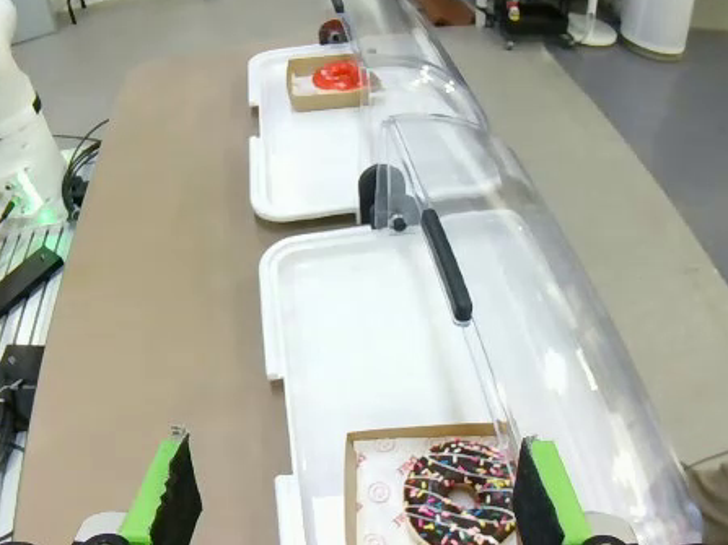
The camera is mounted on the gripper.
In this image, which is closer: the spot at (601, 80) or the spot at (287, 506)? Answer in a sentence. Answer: Out of the spot at (601, 80) and the spot at (287, 506), closest to the camera is the spot at (287, 506).
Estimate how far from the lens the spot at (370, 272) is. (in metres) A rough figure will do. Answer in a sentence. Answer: The distance between the camera and the spot at (370, 272) comes out to 0.6 metres.
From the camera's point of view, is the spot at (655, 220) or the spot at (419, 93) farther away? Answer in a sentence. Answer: For the spot at (419, 93) versus the spot at (655, 220), the deeper object is the spot at (655, 220).
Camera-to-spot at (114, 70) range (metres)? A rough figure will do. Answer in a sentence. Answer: Along the camera's viewing axis, the spot at (114, 70) is 2.9 metres out.
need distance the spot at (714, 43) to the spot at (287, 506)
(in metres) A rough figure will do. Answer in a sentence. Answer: The vector from the spot at (714, 43) to the spot at (287, 506) has a length of 3.9 metres.
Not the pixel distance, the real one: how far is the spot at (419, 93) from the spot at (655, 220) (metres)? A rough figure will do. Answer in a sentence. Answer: The vector from the spot at (419, 93) to the spot at (655, 220) has a length of 1.7 metres.
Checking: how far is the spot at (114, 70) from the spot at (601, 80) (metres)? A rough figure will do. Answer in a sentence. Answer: The distance of the spot at (114, 70) from the spot at (601, 80) is about 2.5 metres.
